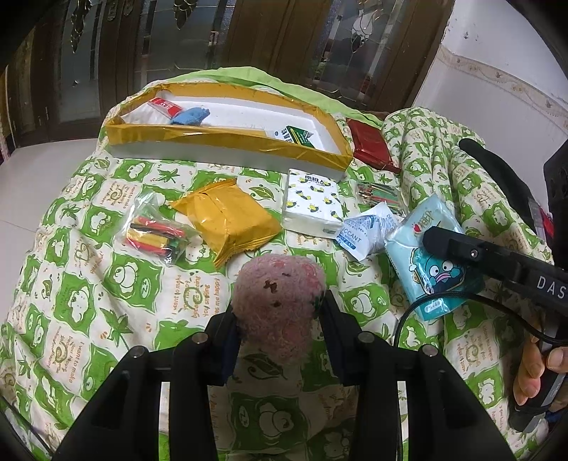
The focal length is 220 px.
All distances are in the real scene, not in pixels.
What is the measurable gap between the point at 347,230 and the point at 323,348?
108 mm

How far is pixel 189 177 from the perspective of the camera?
200 mm

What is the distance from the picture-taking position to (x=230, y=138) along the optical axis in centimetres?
19.8

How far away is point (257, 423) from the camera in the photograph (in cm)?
9.1

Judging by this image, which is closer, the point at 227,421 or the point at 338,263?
the point at 227,421

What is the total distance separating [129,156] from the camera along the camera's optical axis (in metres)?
0.194

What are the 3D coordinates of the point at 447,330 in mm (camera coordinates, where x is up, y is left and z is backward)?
(-88, -157, -150)

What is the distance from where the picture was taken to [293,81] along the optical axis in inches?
34.13

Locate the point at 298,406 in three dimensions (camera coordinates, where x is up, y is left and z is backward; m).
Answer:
(-0.104, -0.009, -0.105)

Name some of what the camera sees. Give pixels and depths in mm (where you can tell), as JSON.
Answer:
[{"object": "soft toy", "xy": [280, 298], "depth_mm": 95}, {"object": "bed quilt", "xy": [89, 301]}]

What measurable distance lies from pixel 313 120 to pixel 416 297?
1.118ft

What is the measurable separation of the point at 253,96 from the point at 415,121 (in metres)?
0.321

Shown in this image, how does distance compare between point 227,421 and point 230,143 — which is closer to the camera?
point 227,421

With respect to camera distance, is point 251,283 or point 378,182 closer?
point 251,283

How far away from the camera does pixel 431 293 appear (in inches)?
4.91

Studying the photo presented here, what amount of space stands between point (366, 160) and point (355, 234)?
196 mm

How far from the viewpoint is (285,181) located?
239mm

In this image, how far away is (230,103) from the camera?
1.064ft
